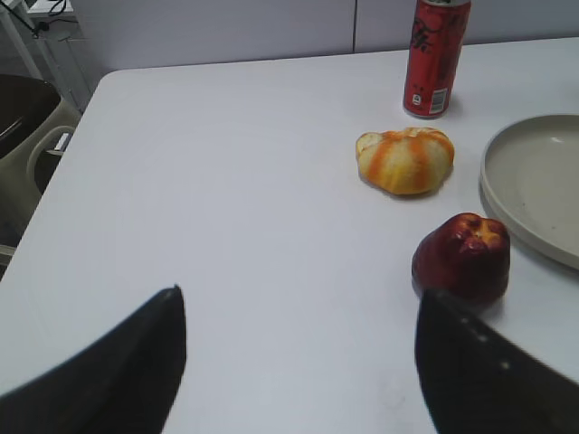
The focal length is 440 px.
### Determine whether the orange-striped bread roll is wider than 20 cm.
No.

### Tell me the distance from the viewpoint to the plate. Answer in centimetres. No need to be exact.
About 47 cm.

